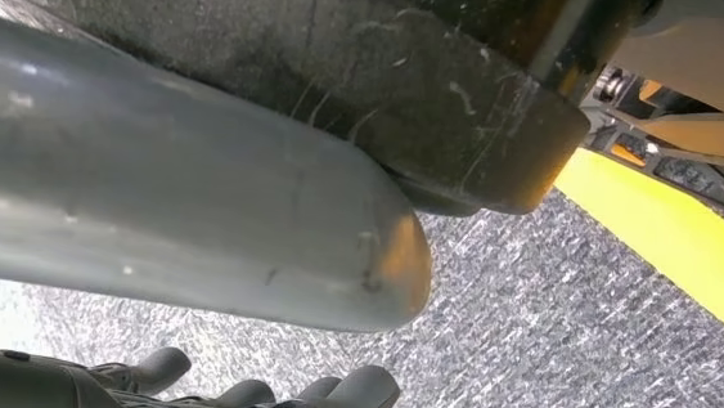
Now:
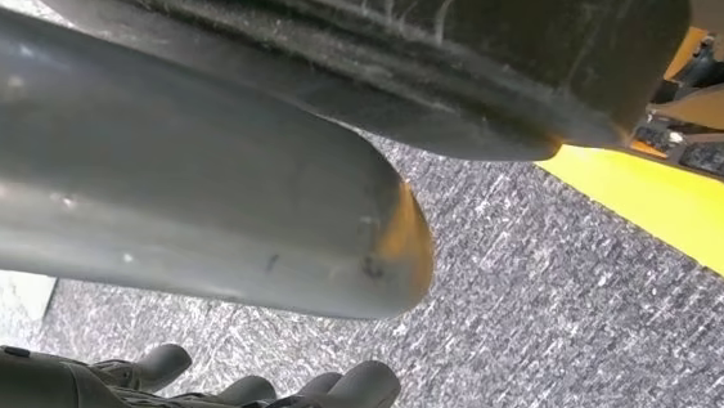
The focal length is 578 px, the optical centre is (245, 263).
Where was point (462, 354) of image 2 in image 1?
[427, 333]
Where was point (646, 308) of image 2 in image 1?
[602, 307]
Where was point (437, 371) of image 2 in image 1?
[402, 346]
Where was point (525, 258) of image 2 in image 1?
[497, 247]
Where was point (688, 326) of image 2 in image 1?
[638, 328]
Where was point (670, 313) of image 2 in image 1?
[624, 314]
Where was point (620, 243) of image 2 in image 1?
[588, 243]
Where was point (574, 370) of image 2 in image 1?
[528, 358]
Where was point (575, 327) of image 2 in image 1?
[535, 318]
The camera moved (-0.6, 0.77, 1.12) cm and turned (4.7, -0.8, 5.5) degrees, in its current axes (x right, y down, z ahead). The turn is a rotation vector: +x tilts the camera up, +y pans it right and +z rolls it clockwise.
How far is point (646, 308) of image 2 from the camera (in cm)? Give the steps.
Same point in image 1: (602, 307)
Lens distortion: small
Corrected for the turn = (602, 307) rotated by (-4.7, 0.8, -5.5) degrees = (621, 320)
Disparity in x = 621 - 646 = -25 px
Pixels from centre = 621 - 245 = 376 px
Depth = (focal length × move right - pixels from centre × move ahead) / disparity = (578 × (-0.6) - 376 × 1.12) / (-25) = (-346.8 - 421.12) / (-25) = -767.92 / (-25) = 30.7 cm
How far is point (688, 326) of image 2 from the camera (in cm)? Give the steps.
Same point in image 1: (638, 328)
Lens distortion: small
Corrected for the turn = (638, 328) rotated by (-4.7, 0.8, -5.5) degrees = (661, 338)
Disparity in x = 661 - 688 = -27 px
Pixels from centre = 661 - 245 = 416 px
Depth = (focal length × move right - pixels from centre × move ahead) / disparity = (578 × (-0.6) - 416 × 1.12) / (-27) = (-346.8 - 465.92) / (-27) = -812.72 / (-27) = 30.1 cm
